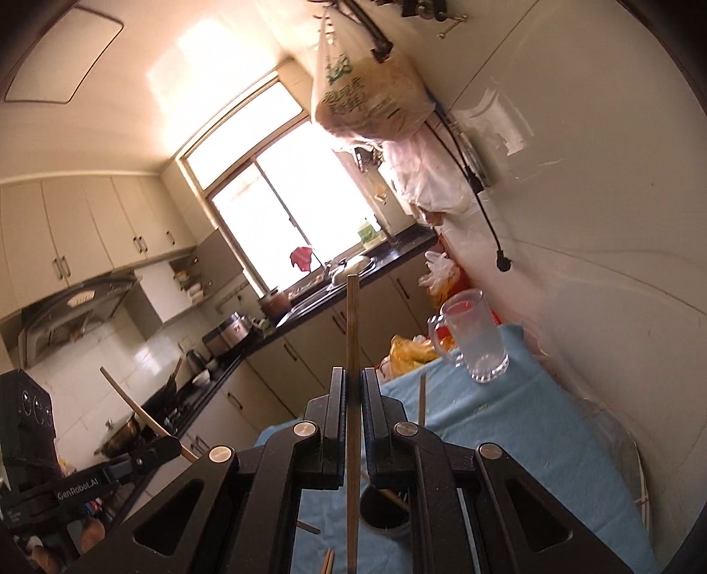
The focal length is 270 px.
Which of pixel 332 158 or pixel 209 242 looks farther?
pixel 209 242

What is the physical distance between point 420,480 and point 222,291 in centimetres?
240.5

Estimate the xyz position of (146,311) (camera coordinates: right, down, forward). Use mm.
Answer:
(-1361, 42, 1467)

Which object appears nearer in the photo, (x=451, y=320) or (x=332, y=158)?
(x=451, y=320)

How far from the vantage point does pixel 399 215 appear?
1802 millimetres

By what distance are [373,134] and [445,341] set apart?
0.721 m

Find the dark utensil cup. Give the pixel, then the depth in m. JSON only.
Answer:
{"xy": [385, 508], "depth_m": 0.239}

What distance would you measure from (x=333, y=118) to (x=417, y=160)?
0.239m

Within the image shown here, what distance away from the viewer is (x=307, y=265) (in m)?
1.857

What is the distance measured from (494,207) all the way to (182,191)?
2.437 metres

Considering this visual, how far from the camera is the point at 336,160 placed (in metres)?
1.843

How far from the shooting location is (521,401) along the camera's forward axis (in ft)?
1.107

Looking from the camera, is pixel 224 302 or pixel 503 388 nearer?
pixel 503 388

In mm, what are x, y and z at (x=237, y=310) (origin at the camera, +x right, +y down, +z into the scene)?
(-958, 42, 2214)

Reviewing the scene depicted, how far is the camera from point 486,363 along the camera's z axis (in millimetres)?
424

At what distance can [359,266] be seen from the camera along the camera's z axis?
1641mm

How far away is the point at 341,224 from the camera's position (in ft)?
6.549

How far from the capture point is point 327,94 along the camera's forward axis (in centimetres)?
39.8
